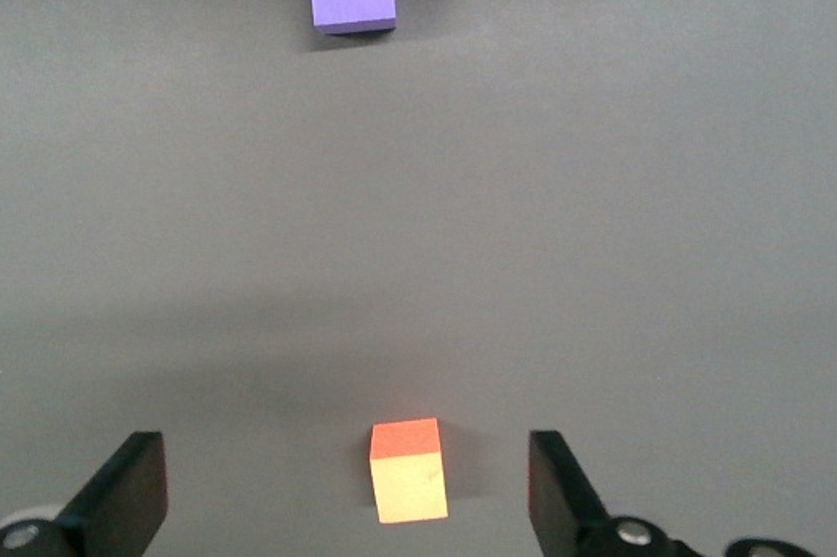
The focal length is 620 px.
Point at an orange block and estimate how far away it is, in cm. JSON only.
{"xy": [408, 480], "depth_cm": 53.4}
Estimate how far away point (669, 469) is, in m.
0.58
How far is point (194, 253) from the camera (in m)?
0.55
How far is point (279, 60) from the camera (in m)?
0.52
